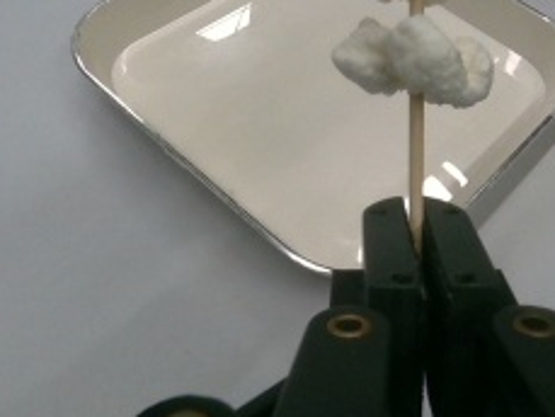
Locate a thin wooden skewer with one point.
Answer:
[418,158]

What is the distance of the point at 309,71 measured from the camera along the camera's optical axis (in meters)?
0.208

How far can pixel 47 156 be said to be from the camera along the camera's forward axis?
0.624 feet

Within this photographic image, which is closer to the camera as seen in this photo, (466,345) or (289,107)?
(466,345)

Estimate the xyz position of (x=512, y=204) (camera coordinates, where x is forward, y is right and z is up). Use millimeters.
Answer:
(176, 83, 1)

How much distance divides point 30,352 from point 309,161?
101 millimetres

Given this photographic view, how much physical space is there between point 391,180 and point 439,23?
9.0 cm

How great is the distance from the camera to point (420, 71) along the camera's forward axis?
0.083m

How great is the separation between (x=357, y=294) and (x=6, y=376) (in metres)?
0.112

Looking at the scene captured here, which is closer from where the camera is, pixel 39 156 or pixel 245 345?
pixel 245 345

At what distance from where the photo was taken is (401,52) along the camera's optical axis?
0.084 m

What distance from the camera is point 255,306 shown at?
0.159 meters

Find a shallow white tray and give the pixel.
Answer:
(260,127)

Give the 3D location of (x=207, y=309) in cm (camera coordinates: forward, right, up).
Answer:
(15.9, -2.0, -3.0)

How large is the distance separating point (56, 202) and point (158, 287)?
4.6 cm

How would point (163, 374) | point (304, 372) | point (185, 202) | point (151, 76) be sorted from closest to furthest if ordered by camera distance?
point (304, 372)
point (163, 374)
point (185, 202)
point (151, 76)

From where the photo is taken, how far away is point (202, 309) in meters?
0.159

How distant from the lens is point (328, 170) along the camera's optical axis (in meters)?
0.182

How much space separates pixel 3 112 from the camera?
20.0 centimetres
